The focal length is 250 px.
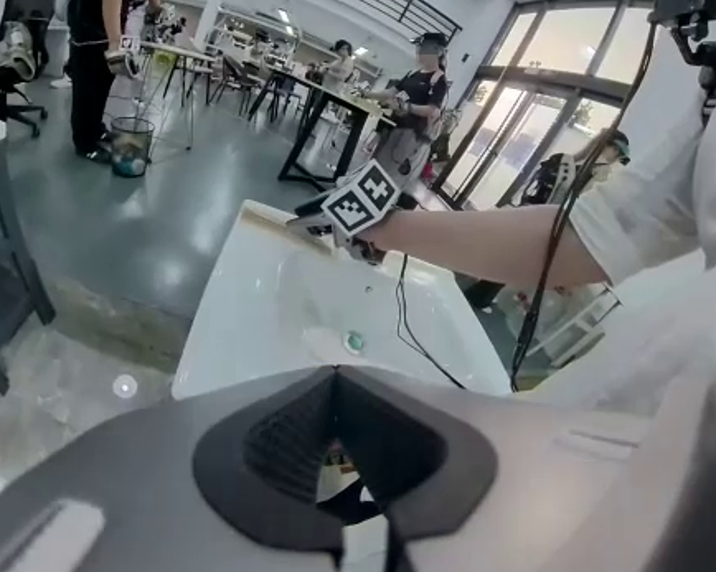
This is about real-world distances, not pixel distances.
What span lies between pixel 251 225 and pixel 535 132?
3.822 meters

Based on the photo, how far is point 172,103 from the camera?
1766 millimetres

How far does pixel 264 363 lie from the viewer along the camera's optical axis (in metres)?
0.290

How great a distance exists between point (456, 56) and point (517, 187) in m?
3.034

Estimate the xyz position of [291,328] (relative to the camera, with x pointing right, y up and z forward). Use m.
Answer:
(-0.094, -0.063, 0.349)

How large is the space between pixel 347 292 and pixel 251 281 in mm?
181

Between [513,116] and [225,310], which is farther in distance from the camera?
[513,116]

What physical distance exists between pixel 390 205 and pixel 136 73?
4548 millimetres

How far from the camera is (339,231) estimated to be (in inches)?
14.48

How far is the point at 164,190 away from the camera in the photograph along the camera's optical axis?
1009 millimetres

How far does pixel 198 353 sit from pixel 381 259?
0.311 metres

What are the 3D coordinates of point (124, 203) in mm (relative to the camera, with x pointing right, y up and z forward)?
(-1062, 342, 822)

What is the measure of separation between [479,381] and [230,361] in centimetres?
45.7

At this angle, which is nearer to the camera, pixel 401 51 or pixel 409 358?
pixel 409 358

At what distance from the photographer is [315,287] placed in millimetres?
430

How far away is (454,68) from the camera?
3.475 metres

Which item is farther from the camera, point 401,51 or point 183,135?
point 401,51

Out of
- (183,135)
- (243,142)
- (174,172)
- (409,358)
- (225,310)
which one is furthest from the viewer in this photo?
(243,142)

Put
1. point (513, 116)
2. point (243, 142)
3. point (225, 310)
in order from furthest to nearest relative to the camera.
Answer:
point (513, 116), point (243, 142), point (225, 310)

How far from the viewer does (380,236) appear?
36.5 centimetres

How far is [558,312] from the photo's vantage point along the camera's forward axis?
168.7 centimetres

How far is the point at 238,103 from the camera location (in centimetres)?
275.8

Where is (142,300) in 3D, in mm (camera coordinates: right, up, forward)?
(-709, -72, 668)
